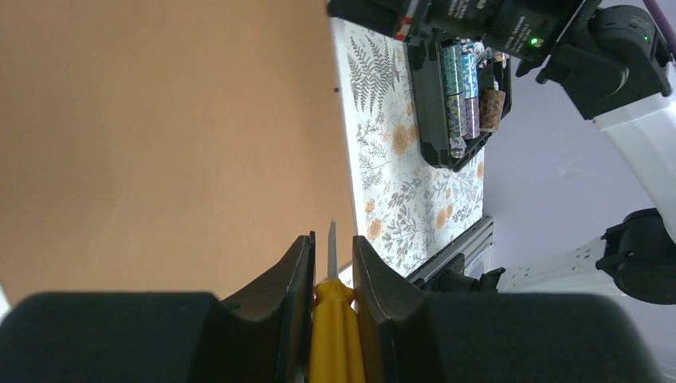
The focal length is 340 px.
<question>What's the camera's distance to the spot at pixel column 612, row 293 (cm)? Digits only.</question>
<answer>42.3</answer>
<question>I need to know which is nearer the camera, the spot at pixel column 274, row 103 or the spot at pixel column 546, row 289.</question>
<answer>spot at pixel column 274, row 103</answer>
<question>How far away from the viewer does the spot at pixel column 543, row 56 sit (cm)? Digits only.</question>
<answer>30.0</answer>
